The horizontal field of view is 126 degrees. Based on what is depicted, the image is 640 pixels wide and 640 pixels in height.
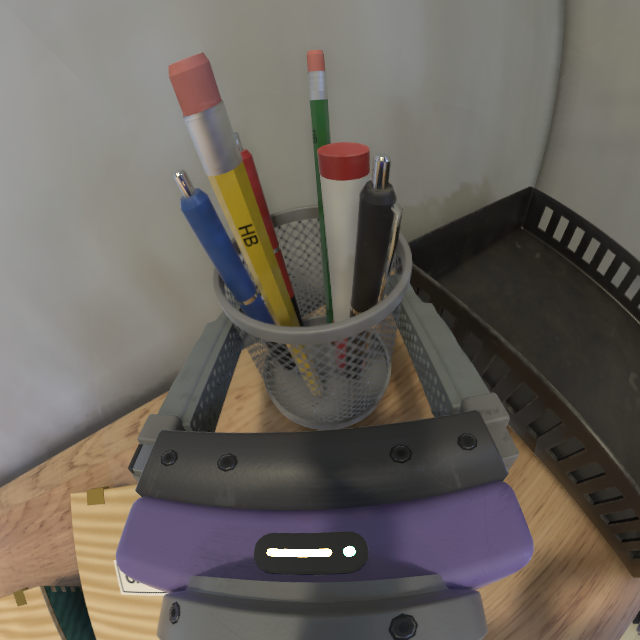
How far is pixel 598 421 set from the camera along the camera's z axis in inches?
5.85

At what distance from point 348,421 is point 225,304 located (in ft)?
0.323

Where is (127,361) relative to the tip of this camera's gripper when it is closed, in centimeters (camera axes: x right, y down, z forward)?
(-14.7, 4.7, 2.1)

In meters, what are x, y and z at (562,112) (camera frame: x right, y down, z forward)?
(0.393, -0.336, 0.265)

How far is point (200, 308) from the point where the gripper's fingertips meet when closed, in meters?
0.094

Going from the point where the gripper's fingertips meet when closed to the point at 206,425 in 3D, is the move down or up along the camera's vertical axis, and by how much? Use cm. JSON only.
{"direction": "down", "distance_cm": 5.1}

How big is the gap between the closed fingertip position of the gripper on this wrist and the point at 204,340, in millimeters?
73

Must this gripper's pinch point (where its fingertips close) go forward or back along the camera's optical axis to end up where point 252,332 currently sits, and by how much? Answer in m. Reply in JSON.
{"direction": "back", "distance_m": 0.071}

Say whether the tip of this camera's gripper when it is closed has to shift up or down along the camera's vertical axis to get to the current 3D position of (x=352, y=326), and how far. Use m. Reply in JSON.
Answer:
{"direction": "down", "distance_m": 0.017}

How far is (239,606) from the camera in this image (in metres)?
0.023

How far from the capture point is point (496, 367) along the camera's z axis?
0.196 m

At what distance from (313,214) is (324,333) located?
7.9cm

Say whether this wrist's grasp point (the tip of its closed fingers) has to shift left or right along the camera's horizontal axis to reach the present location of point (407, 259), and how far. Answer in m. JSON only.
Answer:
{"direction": "right", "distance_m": 0.034}

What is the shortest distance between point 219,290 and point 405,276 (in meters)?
0.069

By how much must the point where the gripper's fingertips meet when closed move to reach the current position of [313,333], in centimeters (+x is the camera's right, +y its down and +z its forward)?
(-0.1, 1.9, -7.8)

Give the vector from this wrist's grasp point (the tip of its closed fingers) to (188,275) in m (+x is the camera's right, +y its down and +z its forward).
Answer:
(-0.087, -0.015, 0.011)

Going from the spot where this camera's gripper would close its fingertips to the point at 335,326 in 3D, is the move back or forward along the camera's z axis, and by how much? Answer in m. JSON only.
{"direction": "back", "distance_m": 0.078}

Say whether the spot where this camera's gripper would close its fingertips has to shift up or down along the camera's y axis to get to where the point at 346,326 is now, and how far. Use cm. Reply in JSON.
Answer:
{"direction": "down", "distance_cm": 1.7}

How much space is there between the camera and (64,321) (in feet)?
0.453

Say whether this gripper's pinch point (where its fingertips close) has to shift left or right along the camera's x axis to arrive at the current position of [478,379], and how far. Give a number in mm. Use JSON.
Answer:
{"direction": "right", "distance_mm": 51}
